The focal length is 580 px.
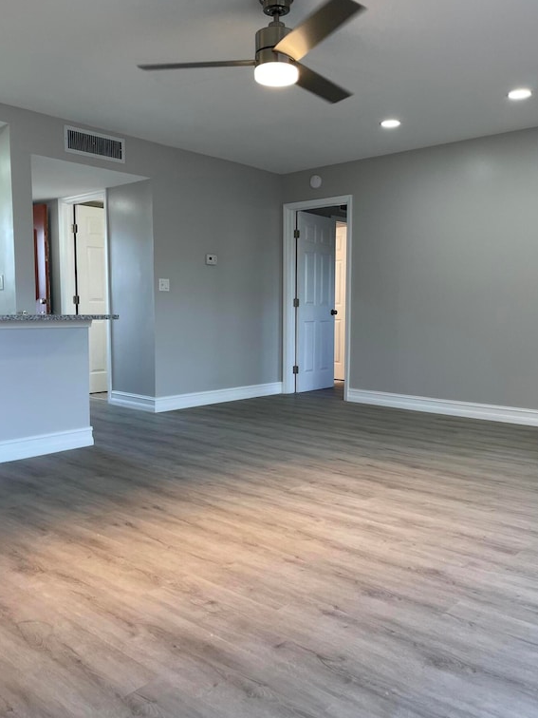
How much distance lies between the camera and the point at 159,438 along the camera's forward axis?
452 cm

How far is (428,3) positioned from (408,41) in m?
0.41

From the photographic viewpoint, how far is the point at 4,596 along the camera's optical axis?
206 centimetres

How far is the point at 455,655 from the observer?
5.67 ft

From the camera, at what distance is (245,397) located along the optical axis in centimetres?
641

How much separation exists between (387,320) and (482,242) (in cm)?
119

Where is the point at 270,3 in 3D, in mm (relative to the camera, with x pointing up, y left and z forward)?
(1712, -9, 2745)

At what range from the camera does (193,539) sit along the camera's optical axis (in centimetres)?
256

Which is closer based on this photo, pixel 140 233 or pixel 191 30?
pixel 191 30

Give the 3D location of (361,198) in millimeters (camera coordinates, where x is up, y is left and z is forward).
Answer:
(1663, -956, 5970)

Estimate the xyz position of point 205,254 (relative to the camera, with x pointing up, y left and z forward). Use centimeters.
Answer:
(108, 65, 590)

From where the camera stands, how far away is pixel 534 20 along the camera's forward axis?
298 cm

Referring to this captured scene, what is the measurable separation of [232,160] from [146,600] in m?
4.93

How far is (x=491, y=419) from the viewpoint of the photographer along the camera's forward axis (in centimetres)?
524

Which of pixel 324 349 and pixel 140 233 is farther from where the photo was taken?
pixel 324 349

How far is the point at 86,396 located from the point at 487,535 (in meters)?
2.91

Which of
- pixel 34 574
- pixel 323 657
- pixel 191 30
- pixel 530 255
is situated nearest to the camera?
pixel 323 657

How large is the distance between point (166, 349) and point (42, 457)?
192cm

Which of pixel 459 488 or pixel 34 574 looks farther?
pixel 459 488

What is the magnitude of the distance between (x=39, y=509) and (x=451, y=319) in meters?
3.99

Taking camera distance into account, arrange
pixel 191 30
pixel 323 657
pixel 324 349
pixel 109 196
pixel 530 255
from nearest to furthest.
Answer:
1. pixel 323 657
2. pixel 191 30
3. pixel 530 255
4. pixel 109 196
5. pixel 324 349

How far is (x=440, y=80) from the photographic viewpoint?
379cm

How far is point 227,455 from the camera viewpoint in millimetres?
4003
